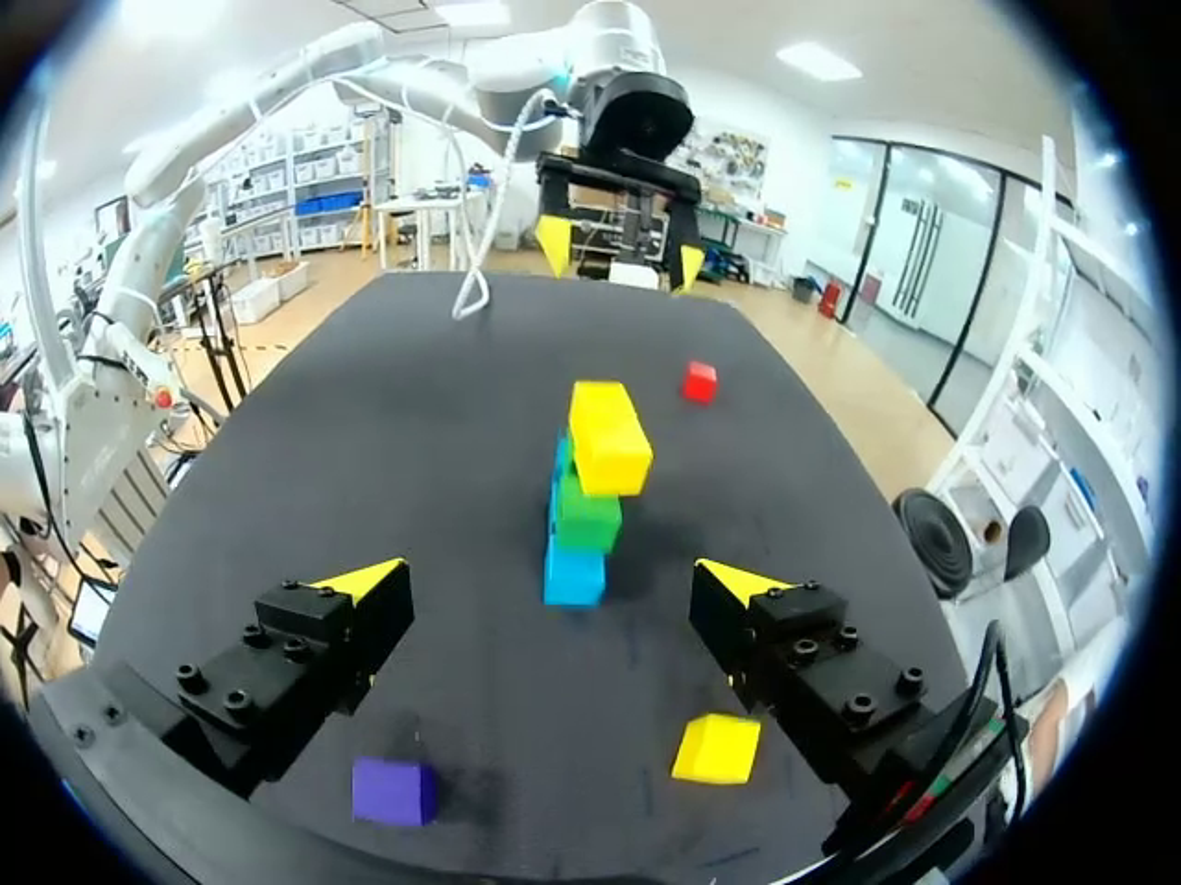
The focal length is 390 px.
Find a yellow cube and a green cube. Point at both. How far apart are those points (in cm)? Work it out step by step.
Yellow cube: at (613, 450), depth ≈ 18.3 cm
Green cube: at (587, 520), depth ≈ 18.8 cm
Gap in the image plane ≈ 3.7 cm
Depth gap = 18.8 − 18.3 = 0.5 cm
Distance = √(gap in the image plane² + depth gap²) = √(3.7² + 0.5²) = 3.7 cm
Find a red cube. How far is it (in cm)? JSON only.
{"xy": [698, 388], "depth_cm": 38.5}
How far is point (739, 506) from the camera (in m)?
0.279
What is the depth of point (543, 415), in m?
0.344
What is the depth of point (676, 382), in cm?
41.6
